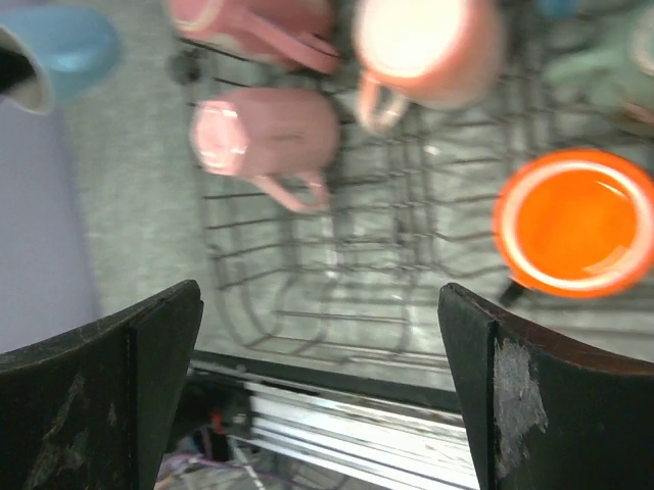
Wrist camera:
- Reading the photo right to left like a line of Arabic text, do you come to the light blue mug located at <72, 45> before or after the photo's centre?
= after
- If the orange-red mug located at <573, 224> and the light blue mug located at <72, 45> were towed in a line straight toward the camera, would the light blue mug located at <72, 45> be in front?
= no
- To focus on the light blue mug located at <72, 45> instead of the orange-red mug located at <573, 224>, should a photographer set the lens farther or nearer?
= farther
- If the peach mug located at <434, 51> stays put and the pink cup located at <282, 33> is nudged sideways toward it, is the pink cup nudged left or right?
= right
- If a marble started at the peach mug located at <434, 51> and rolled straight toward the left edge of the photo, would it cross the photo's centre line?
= yes
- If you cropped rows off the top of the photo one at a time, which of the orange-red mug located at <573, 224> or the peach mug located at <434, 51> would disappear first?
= the peach mug
